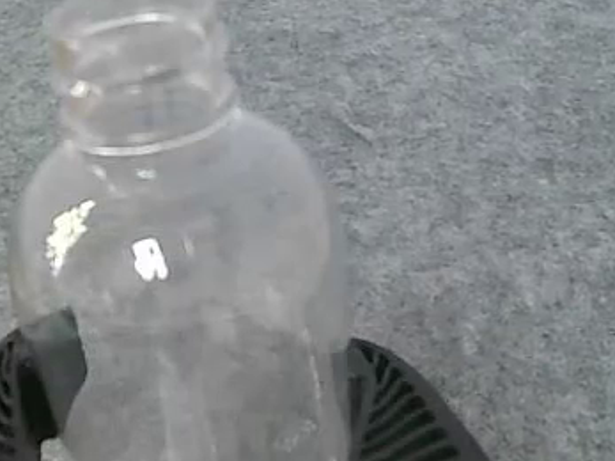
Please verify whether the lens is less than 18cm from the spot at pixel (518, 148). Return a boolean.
false
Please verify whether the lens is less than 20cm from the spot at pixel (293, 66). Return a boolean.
false
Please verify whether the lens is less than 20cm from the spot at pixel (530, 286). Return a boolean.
false
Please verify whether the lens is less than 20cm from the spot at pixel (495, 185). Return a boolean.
false
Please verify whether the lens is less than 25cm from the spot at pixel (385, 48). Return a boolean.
false
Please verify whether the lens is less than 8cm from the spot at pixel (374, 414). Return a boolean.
false
